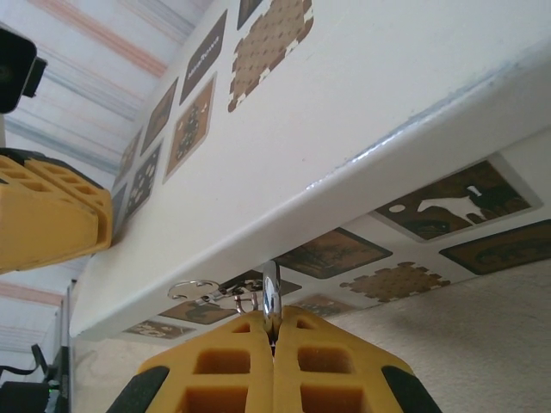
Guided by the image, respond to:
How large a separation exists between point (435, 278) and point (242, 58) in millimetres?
101

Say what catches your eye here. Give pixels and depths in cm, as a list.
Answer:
- key (271,292): 8.6 cm

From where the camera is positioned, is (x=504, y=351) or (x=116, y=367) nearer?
(x=504, y=351)

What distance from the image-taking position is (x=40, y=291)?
0.684m

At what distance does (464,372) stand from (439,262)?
0.123ft

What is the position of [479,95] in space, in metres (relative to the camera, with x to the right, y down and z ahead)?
(0.029, -0.015, 0.047)

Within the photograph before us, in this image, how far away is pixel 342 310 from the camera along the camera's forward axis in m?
0.143

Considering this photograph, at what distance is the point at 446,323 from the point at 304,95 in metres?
0.092

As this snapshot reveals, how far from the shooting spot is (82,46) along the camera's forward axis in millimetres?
631

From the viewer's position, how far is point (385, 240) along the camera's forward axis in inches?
3.52

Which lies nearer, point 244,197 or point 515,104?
point 515,104

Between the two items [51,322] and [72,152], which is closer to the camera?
[72,152]

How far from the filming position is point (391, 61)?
0.060 m

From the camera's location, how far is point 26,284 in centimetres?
67.0

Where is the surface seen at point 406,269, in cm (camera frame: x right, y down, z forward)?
(4.2, 2.1, 10.7)

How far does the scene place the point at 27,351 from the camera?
2.286 ft

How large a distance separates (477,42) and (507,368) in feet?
0.316

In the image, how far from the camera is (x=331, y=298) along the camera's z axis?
130 millimetres
